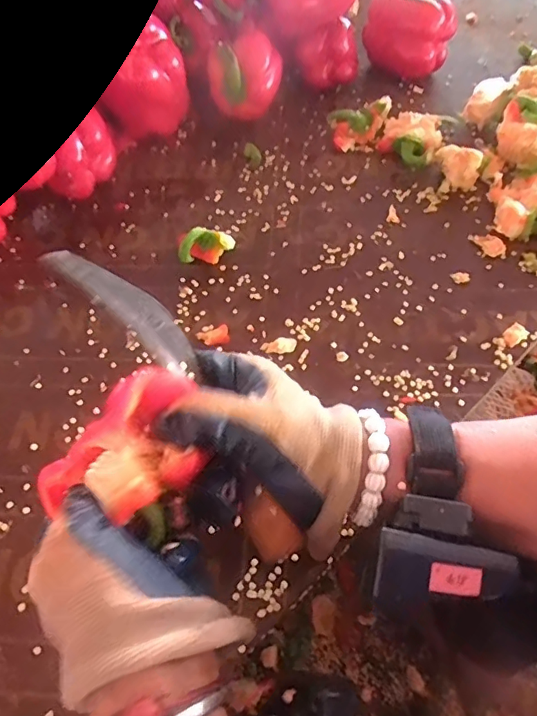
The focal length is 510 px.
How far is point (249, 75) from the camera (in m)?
0.518
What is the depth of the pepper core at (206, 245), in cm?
45.0
